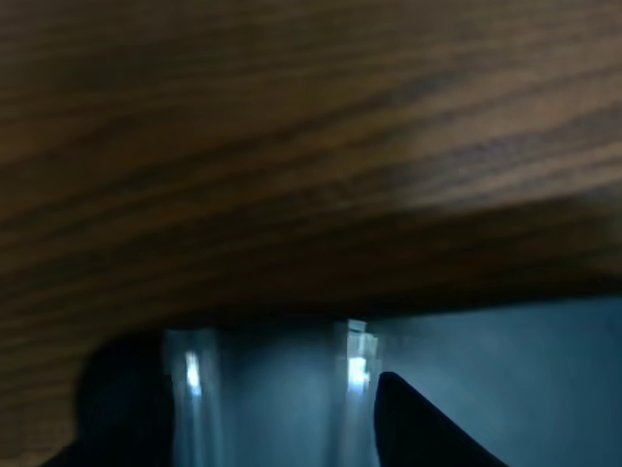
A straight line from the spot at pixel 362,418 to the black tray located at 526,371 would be 58 mm long.
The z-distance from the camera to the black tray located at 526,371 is 156 mm.
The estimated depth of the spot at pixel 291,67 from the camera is 148 mm.
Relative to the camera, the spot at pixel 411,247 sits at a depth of 152 mm.
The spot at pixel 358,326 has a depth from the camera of 153 mm.
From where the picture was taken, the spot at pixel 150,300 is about 153 mm away.
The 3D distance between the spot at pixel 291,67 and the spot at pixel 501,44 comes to 69 mm.
